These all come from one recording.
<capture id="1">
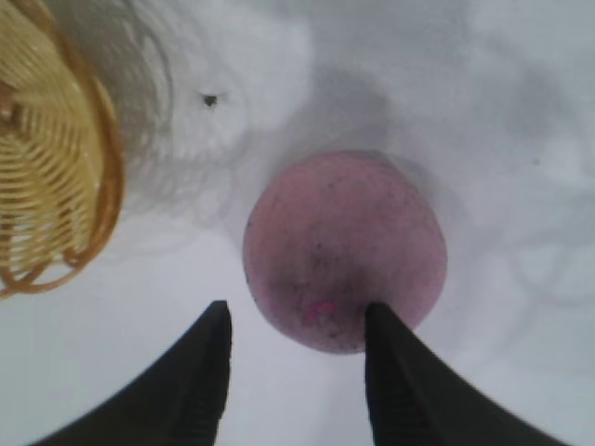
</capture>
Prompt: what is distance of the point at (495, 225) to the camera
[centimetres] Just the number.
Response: 17.8

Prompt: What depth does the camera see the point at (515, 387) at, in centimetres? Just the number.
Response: 21.1

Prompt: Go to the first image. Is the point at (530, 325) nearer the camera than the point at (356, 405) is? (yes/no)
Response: yes

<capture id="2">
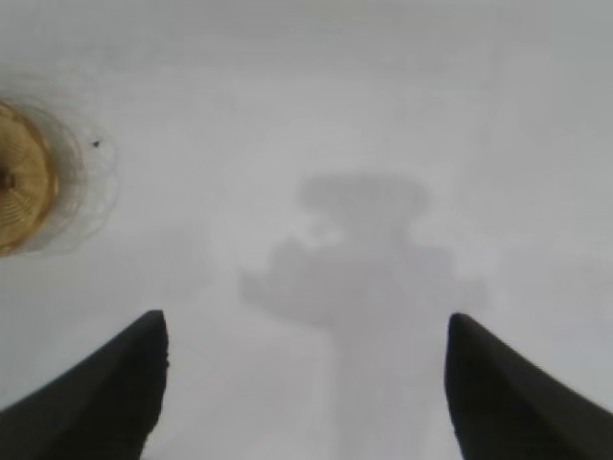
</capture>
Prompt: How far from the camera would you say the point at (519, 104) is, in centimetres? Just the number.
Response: 37.1

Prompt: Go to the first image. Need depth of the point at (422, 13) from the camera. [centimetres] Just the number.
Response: 14.9

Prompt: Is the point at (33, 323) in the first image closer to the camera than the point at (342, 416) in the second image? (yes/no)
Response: yes

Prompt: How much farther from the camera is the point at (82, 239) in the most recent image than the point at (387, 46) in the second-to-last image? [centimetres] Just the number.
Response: 23.4

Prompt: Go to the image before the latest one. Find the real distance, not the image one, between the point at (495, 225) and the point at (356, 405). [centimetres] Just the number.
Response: 11.1

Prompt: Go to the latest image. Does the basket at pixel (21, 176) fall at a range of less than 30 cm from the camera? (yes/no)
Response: no

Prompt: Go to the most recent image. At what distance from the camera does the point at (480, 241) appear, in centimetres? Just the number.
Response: 37.0

